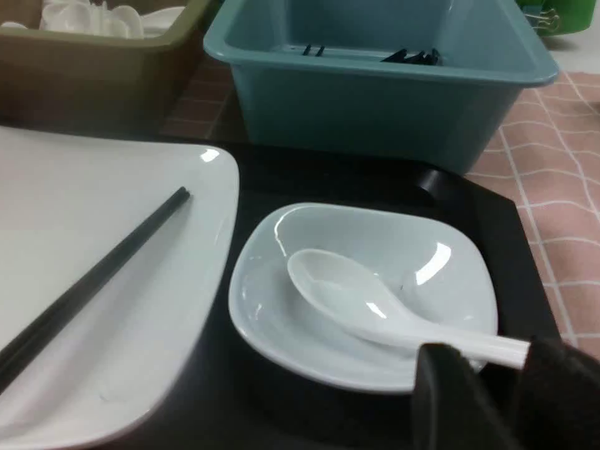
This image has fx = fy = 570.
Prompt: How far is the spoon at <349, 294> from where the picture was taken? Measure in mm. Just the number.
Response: 309

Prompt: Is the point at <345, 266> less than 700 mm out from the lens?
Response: Yes

